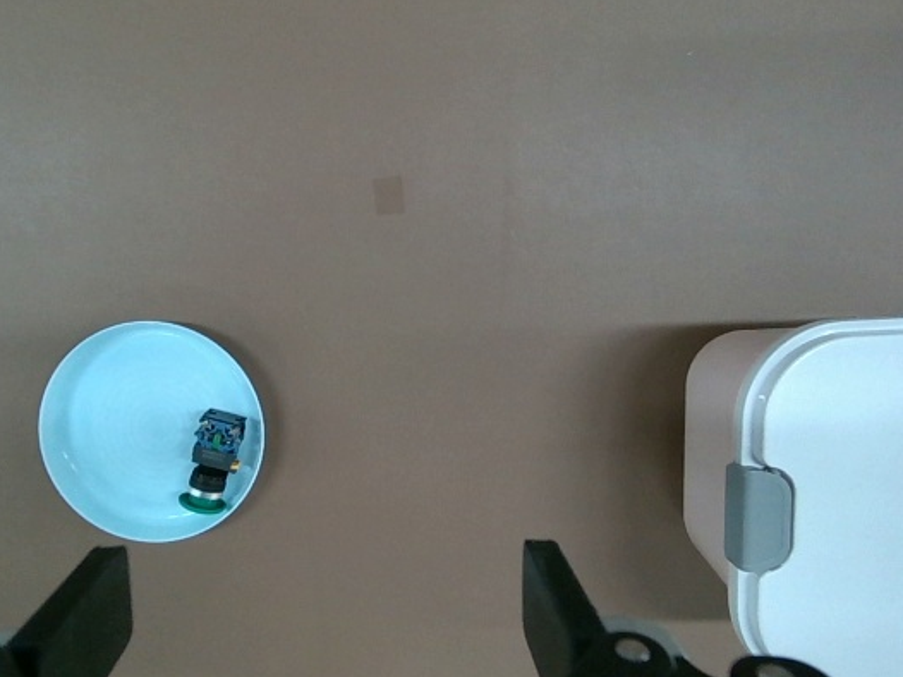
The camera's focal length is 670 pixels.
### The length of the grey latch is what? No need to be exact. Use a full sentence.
The longest visible dimension of the grey latch is 7 cm.

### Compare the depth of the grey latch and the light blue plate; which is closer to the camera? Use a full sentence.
Depth-wise, of the grey latch and the light blue plate, the nearer is the grey latch.

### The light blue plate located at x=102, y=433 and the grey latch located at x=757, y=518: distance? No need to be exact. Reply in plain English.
Straight-line distance, the light blue plate to the grey latch: 49 cm.

